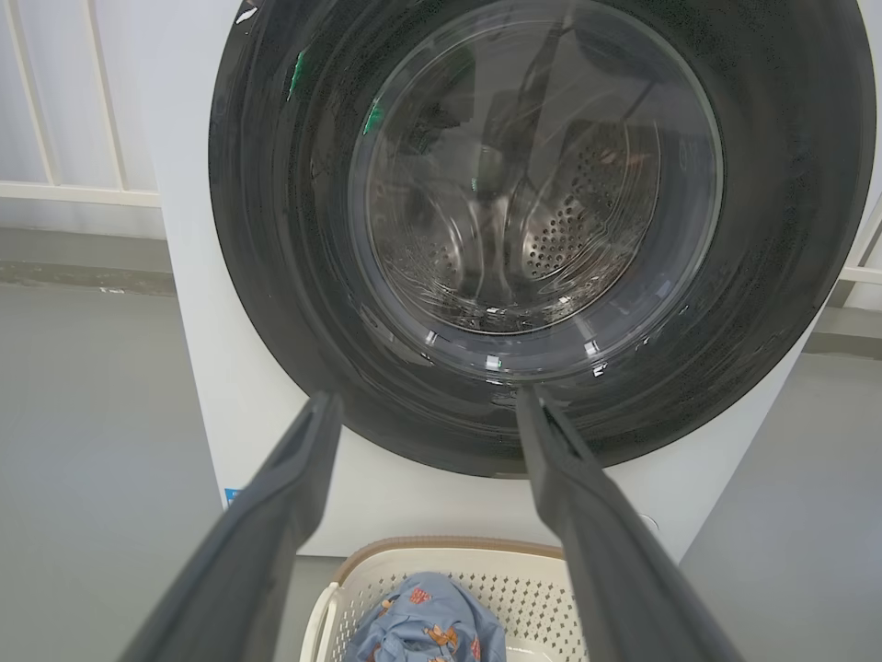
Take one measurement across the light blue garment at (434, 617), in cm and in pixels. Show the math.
Actual span ≈ 12.6 cm
Endpoints: (364, 617), (495, 617)
Apparent span = 495 − 364 = 131 px
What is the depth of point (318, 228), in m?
0.343
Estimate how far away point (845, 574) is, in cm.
60.0
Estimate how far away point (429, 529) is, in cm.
51.6
